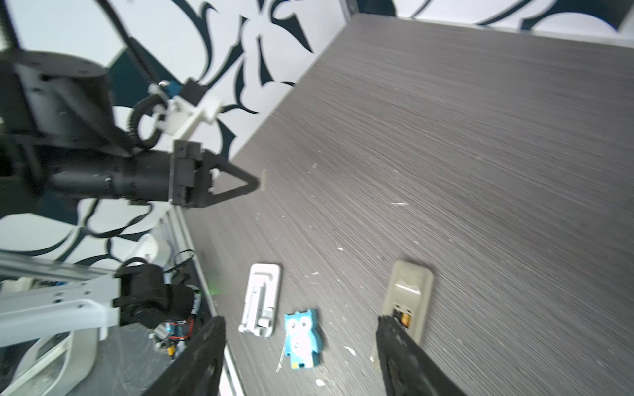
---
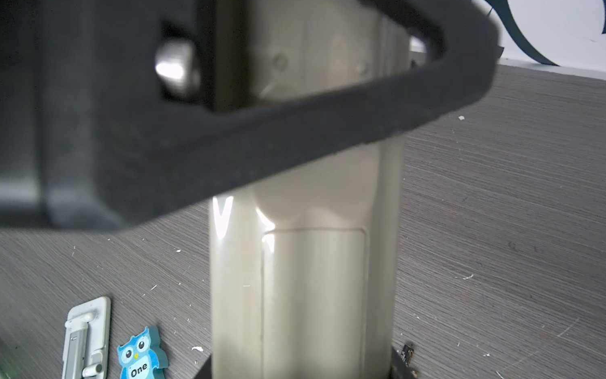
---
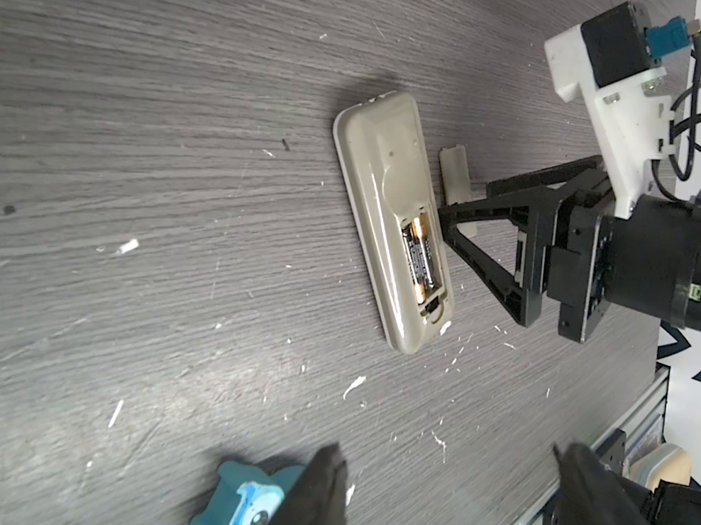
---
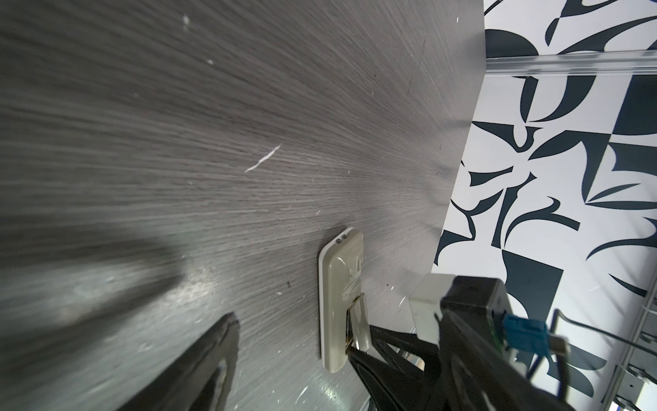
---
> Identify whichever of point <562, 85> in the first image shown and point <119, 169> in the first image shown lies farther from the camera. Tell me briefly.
Probably point <562, 85> in the first image shown.
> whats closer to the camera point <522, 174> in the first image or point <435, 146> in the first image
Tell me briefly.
Should be point <522, 174> in the first image.
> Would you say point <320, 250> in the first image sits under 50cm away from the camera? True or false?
true
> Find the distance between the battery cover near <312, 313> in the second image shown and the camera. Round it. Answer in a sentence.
The battery cover near <312, 313> in the second image shown sits about 6cm away.
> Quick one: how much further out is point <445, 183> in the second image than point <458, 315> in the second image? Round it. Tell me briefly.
Something like 7cm.
